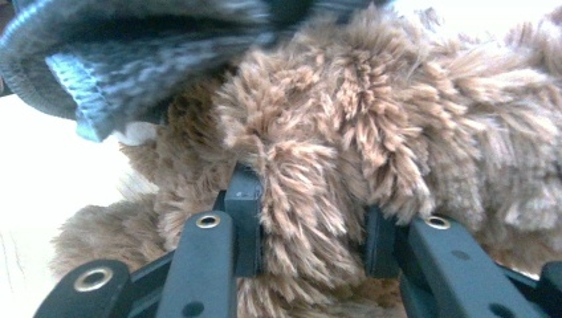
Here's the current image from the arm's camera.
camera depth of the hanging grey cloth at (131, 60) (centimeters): 9.6
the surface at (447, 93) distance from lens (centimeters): 7.2
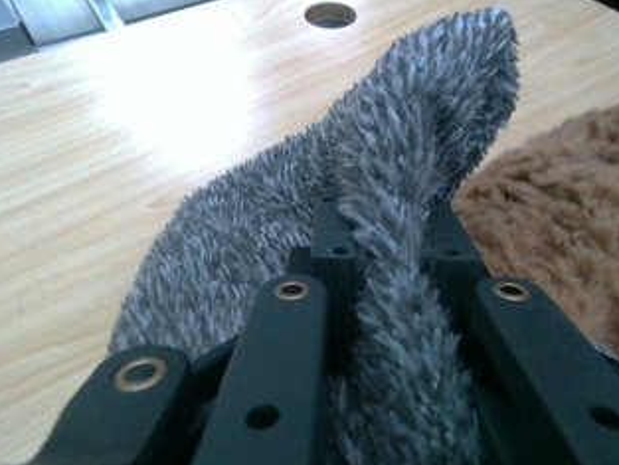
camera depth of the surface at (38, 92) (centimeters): 35.0
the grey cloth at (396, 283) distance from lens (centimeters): 8.1
